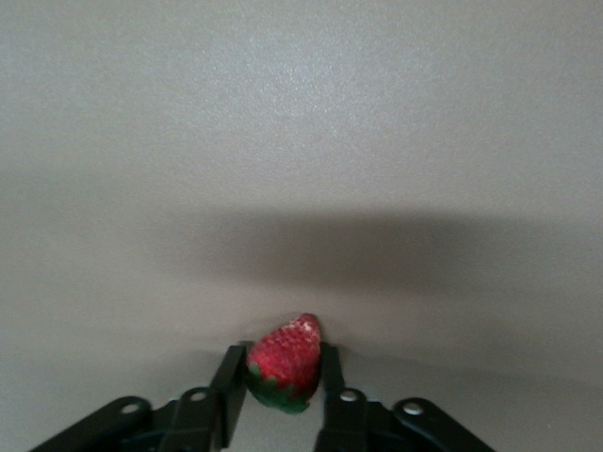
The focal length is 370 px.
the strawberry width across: 2.8 centimetres
